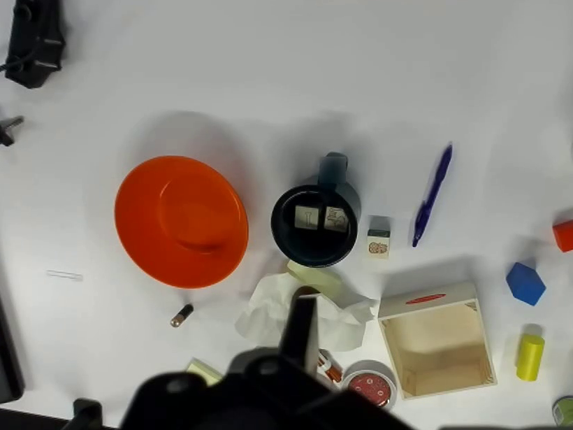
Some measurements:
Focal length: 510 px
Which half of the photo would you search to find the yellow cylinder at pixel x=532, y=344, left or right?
right

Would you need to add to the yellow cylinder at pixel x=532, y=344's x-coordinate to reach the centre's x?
no

